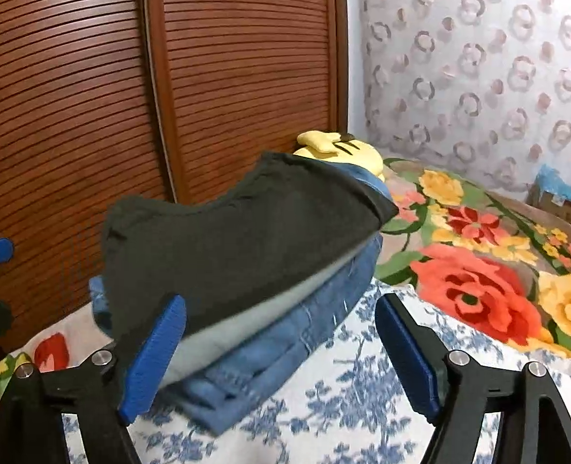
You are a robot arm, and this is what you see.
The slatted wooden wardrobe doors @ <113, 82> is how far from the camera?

about 25 inches

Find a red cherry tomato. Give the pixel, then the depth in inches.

I don't see a red cherry tomato.

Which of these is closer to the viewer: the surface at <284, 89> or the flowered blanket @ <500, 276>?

the flowered blanket @ <500, 276>

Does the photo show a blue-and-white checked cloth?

no

